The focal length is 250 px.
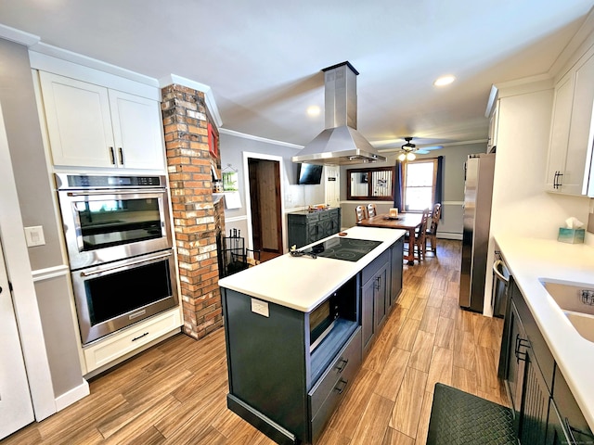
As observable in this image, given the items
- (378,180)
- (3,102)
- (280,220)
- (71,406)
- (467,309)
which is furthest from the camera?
(378,180)

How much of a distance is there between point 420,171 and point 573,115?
5.00 m

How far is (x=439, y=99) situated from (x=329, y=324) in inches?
112

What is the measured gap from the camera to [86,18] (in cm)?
143

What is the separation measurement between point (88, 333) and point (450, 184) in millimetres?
7145

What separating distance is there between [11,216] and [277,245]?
4410 millimetres

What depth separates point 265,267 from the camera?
6.14 ft

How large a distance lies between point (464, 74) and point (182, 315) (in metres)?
3.55

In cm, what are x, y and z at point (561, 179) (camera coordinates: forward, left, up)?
(195, -205, 33)

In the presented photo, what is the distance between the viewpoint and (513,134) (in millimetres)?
2490

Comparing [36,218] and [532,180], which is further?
[532,180]

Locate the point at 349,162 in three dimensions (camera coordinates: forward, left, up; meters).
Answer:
(2.62, -0.55, 0.63)

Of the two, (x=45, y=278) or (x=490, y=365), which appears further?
(x=490, y=365)

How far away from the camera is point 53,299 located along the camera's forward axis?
1.74m

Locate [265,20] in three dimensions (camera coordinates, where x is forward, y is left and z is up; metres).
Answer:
(1.50, 0.19, 1.20)

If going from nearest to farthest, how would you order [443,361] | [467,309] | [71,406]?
1. [71,406]
2. [443,361]
3. [467,309]

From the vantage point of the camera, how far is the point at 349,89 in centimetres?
217

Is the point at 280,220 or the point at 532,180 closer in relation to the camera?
the point at 532,180

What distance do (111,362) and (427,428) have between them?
2.41 meters

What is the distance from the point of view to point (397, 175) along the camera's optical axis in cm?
670

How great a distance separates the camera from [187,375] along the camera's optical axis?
204 centimetres

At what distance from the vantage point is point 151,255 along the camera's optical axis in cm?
226

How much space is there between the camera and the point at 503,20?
60.6 inches
